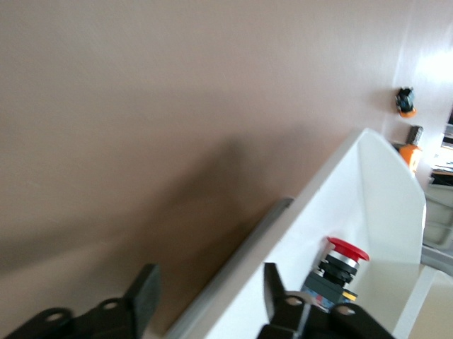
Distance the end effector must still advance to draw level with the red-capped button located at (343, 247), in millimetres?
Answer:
94 mm in the pointing direction.
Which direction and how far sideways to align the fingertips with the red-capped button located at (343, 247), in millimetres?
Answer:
119 mm right, roughly.
